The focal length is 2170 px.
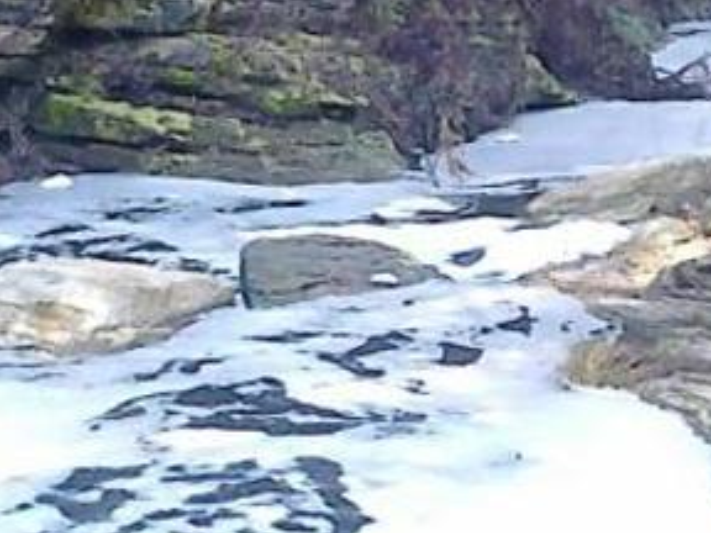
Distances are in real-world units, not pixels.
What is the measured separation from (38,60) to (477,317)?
15.5 ft

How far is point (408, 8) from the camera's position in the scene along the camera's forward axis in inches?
631

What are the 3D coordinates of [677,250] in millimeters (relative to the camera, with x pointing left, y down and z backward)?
(-1696, -85, -11361)

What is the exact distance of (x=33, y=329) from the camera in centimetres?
988

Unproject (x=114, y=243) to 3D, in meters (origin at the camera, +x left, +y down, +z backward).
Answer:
(1.32, -0.13, -11.91)

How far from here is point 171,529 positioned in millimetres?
7619

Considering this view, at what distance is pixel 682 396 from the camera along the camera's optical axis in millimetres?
9001

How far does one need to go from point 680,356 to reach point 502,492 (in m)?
1.82

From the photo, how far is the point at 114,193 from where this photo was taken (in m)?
13.3

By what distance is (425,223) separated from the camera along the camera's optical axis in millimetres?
12616

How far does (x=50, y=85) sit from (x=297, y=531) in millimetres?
6857

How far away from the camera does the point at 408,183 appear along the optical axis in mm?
13994

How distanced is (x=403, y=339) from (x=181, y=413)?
1463mm

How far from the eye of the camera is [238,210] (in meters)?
12.9

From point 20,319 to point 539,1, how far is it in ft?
28.6

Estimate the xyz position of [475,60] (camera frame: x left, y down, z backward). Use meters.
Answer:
(-0.90, -1.55, -16.28)

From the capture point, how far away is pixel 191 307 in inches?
407
